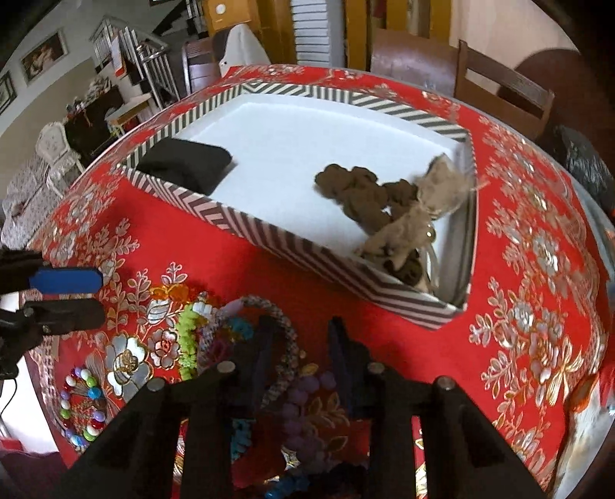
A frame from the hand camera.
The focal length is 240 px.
The image puts the spot at pixel (128, 99) at a depth of 187.1 centimetres.
The camera sees the spot at pixel (474, 186) at a depth of 12.7 centimetres.
Checking the spot at pixel (283, 429) against the spot at pixel (159, 253), the farther from the camera turns out to be the spot at pixel (159, 253).
